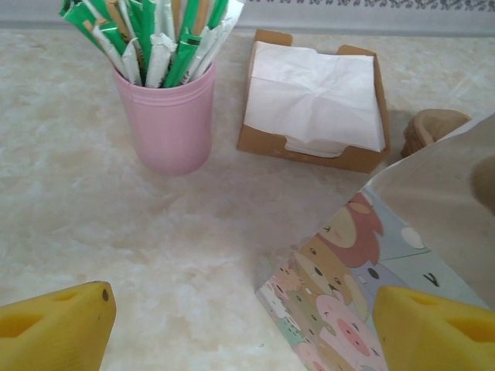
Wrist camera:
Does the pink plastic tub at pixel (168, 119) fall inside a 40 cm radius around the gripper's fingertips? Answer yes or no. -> Yes.
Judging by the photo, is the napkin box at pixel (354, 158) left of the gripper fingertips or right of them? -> right
